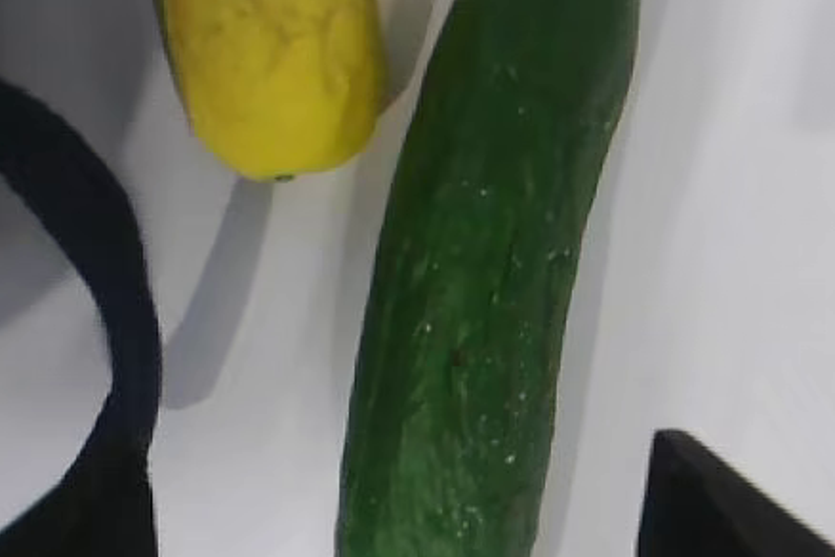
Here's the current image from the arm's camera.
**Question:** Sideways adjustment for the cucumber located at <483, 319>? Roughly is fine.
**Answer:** Probably 2 cm to the right.

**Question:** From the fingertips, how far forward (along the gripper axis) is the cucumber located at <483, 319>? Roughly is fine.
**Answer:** Still 6 cm.

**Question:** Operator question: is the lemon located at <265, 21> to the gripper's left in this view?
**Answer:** yes

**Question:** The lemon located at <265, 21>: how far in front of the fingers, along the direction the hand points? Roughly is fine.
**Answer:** Approx. 9 cm.

